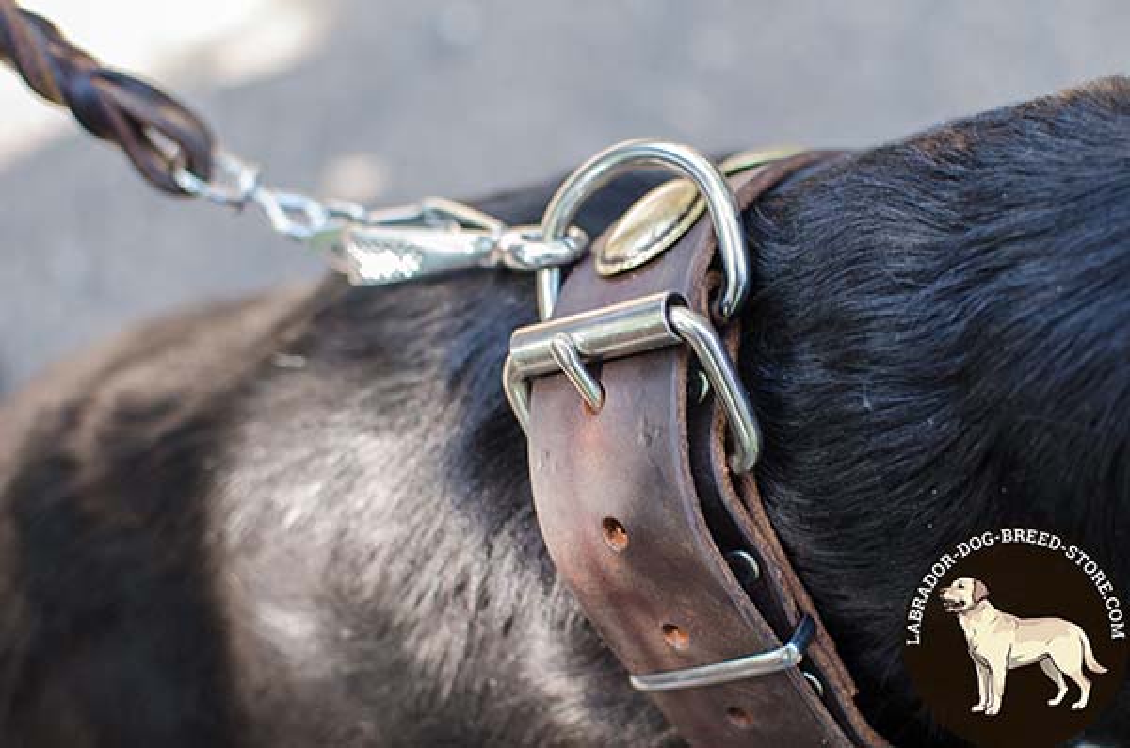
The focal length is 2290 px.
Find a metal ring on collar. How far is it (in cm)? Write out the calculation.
Pixel: (677, 164)
Endpoints: (550, 200), (741, 223)
Size in the image = √((741 − 550)² + (223 − 200)²) = 192 px
Physical size ≈ 4.8 cm
Distance = focal length × physical size / size in the image = 2290 × 4.8 / 192 = 57.2 cm
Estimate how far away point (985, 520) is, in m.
0.54
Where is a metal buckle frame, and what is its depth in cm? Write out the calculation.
Pixel: (628, 341)
Endpoints: (511, 336), (741, 383)
Size in the image = √((741 − 511)² + (383 − 336)²) = 235 px
Physical size ≈ 5.6 cm
Distance = focal length × physical size / size in the image = 2290 × 5.6 / 235 = 54.6 cm
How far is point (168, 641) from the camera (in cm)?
72.5
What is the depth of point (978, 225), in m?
0.54
